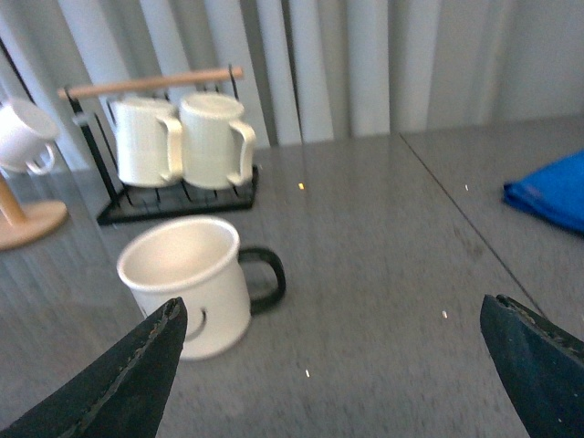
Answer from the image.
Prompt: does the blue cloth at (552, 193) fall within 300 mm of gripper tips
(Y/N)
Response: N

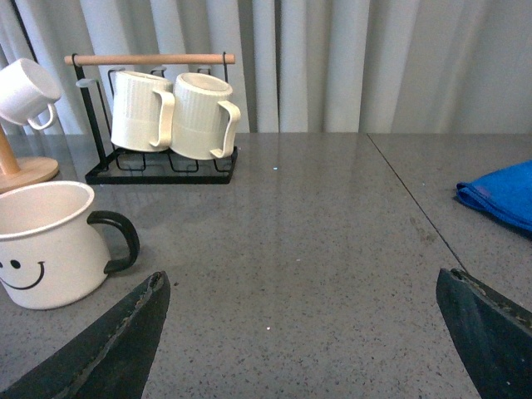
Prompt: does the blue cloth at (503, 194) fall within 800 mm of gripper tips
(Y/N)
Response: Y

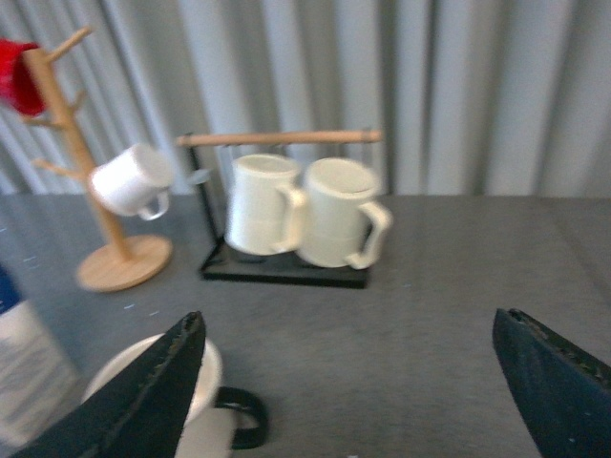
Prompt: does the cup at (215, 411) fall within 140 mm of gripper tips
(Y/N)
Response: N

